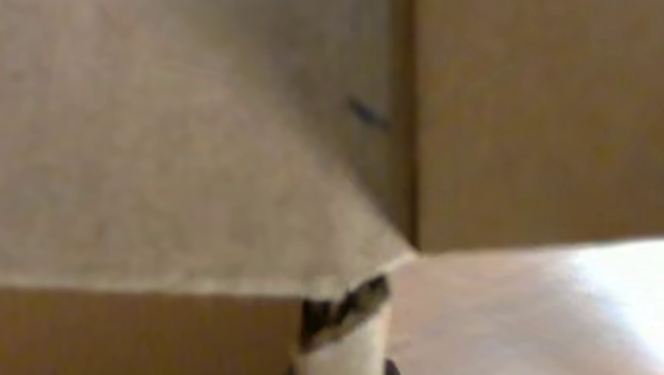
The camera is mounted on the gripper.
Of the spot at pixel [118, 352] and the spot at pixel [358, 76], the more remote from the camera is the spot at pixel [118, 352].
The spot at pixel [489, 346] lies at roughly 9.8 in from the camera.
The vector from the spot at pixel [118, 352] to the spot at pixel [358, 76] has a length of 5.1 in.
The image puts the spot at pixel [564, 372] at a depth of 10.2 in.
